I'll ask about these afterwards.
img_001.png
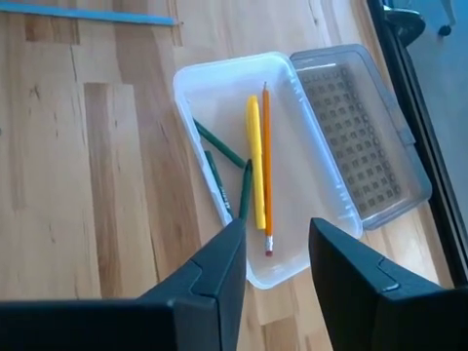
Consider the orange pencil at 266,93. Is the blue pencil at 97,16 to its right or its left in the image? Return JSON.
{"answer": "left"}
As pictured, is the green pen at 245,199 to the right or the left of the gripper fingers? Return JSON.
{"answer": "left"}
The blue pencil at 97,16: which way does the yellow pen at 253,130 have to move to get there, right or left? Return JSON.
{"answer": "left"}
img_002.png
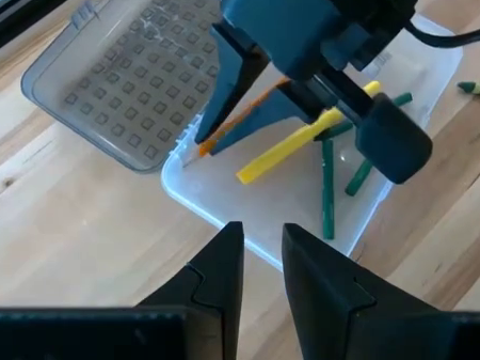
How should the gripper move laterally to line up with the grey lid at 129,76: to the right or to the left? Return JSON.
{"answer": "left"}
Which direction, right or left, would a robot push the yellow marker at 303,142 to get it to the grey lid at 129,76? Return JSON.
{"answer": "left"}
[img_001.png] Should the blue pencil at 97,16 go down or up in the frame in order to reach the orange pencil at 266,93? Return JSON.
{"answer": "down"}
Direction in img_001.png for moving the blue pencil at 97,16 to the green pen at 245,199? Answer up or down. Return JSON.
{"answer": "down"}
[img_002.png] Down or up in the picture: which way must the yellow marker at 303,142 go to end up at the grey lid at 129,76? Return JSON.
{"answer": "up"}
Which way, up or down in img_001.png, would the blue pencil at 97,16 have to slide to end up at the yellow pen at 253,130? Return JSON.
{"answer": "down"}
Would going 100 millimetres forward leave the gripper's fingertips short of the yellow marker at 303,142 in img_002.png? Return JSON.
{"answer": true}
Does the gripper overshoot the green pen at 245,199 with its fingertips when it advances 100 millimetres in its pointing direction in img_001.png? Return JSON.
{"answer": false}
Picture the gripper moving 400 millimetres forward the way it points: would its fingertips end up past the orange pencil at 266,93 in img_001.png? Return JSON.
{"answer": true}
